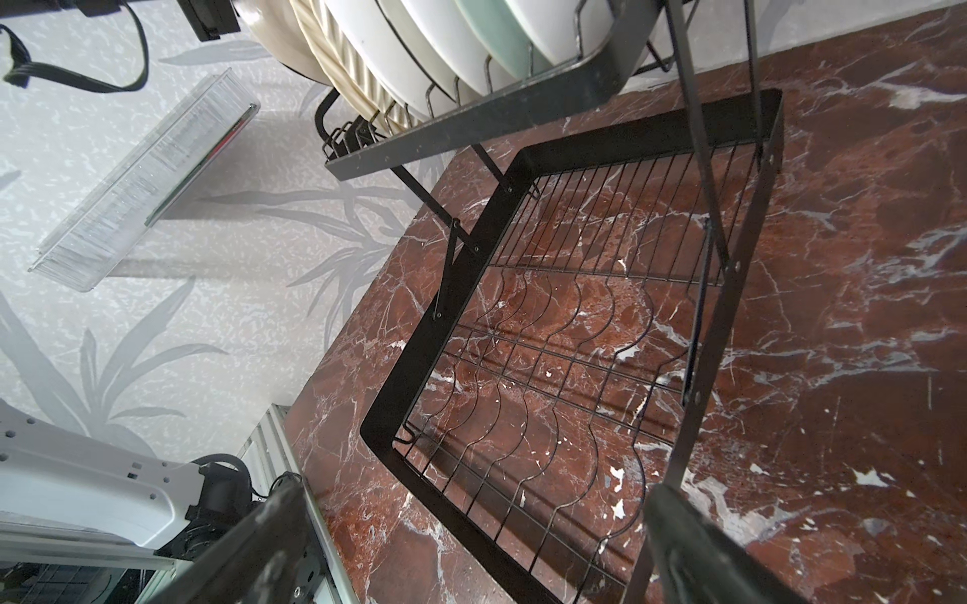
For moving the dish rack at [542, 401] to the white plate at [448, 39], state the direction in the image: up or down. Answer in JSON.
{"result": "up"}

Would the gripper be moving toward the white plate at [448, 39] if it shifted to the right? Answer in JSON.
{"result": false}

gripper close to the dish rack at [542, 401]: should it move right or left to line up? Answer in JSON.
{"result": "right"}

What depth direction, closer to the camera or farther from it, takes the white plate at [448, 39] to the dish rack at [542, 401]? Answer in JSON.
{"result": "farther"}

